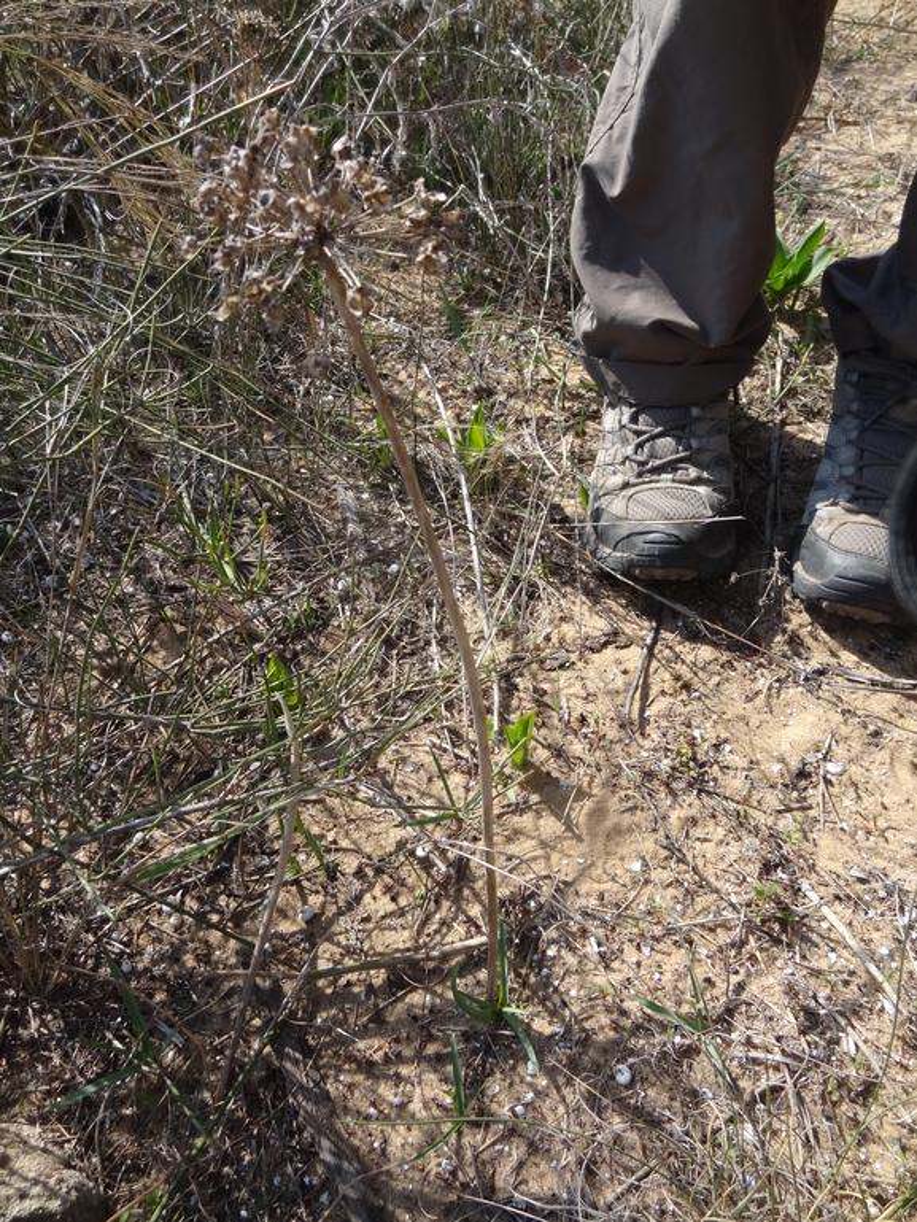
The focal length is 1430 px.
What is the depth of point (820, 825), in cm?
103.8
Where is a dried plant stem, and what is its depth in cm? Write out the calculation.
Location: (447, 598)
Opposite edges: (326, 255), (491, 998)
Apparent span = sqrt((491 - 326)^2 + (998 - 255)^2) = 761 px
True span: about 39.1 cm
Depth = focal length * true span / apparent span = 1430 * 39.1 / 761 = 73.5 cm
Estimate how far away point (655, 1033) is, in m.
0.95
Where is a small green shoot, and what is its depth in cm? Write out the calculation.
Location: (495, 1006)
Opposite edges: (460, 963), (536, 1071)
Apparent span = sqrt((536 - 460)^2 + (1071 - 963)^2) = 132 px
True span: about 8.6 cm
Depth = focal length * true span / apparent span = 1430 * 8.6 / 132 = 93.2 cm
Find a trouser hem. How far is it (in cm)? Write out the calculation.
Location: (663, 380)
Opposite edges: (587, 372), (738, 383)
Apparent span = sqrt((738 - 587)^2 + (383 - 372)^2) = 151 px
True span: about 12.9 cm
Depth = focal length * true span / apparent span = 1430 * 12.9 / 151 = 122.2 cm
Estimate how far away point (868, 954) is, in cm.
97.4
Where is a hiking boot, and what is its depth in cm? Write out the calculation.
Location: (661, 491)
Opposite edges: (660, 580), (665, 407)
Apparent span = sqrt((665 - 660)^2 + (580 - 407)^2) = 173 px
True span: about 14.5 cm
Depth = focal length * true span / apparent span = 1430 * 14.5 / 173 = 119.9 cm
